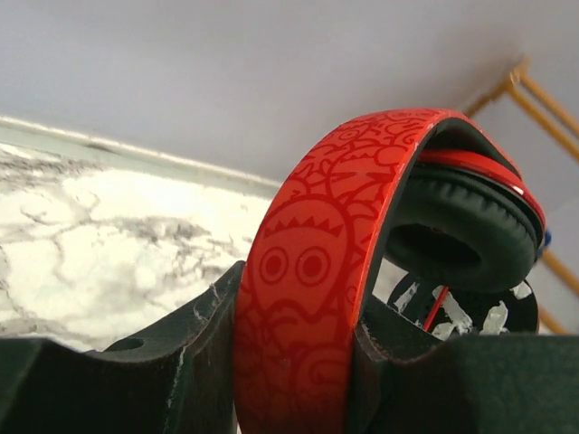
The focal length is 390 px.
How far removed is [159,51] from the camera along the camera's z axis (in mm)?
398

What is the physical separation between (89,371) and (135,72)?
0.429 metres

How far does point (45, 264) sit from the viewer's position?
1.209 feet

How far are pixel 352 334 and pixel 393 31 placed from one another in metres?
0.397

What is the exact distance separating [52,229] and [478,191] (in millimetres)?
386

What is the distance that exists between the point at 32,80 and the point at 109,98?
72 mm

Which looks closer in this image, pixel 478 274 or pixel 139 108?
pixel 478 274

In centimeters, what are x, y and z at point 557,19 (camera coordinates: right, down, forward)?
(29.5, -21.7, 41.1)

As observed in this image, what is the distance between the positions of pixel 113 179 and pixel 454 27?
16.16 inches

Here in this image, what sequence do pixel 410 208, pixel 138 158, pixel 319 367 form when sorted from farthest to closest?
pixel 138 158 > pixel 410 208 > pixel 319 367

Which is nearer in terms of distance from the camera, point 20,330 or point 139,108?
point 20,330

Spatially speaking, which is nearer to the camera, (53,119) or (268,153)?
(53,119)

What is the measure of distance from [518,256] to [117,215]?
15.31 inches

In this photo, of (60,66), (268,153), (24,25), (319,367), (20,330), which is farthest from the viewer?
(268,153)

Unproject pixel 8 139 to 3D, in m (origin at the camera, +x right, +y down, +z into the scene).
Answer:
(-0.293, -0.081, 0.424)

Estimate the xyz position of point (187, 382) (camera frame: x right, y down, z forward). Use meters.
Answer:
(-0.018, 0.029, 0.069)

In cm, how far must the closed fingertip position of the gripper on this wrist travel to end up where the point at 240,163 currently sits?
41.5

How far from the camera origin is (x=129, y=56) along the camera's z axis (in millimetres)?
399

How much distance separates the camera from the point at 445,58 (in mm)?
437

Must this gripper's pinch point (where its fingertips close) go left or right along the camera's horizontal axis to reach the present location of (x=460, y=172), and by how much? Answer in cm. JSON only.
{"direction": "right", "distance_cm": 7.1}

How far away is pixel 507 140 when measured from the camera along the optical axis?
57.4 cm

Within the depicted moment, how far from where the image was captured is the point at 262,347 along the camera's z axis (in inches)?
3.81

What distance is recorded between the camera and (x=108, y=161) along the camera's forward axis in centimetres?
46.7

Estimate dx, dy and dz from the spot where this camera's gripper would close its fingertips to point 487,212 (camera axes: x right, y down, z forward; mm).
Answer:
(81, -23, 9)

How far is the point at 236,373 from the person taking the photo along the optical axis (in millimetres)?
103

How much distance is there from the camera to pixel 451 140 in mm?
166

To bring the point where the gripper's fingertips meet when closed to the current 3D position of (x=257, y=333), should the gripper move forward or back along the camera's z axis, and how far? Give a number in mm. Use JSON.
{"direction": "back", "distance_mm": 51}
